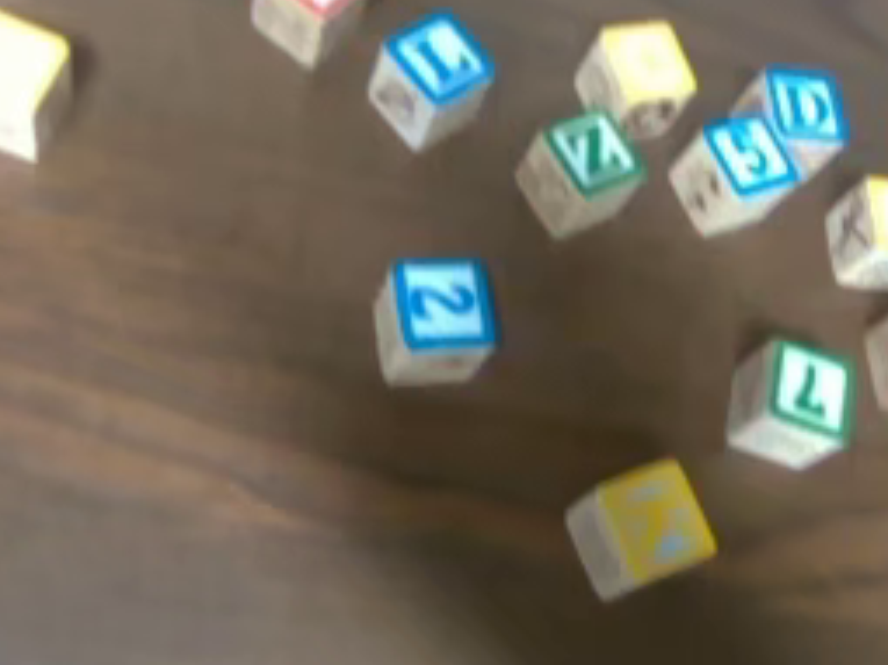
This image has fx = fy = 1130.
If you number the objects in this photo along a horizontal line so that the green-lettered cube near (788, 423) gets a larger number than the yellow-sided cube near (642, 537), do you start counting from the right or left? left
If the yellow block near (642, 50) is struck on the side facing away from the green-lettered cube near (788, 423), which way does it get knocked from the camera's view, left or right? right
Suppose the gripper picks items starting from the bottom of the frame and working up. Which of the green-lettered cube near (788, 423) or the yellow-sided cube near (642, 537) does it pick first? the yellow-sided cube
Which way should a virtual pan shift the view, left or right, so that the yellow-sided cube near (642, 537) drifts toward the centre? right
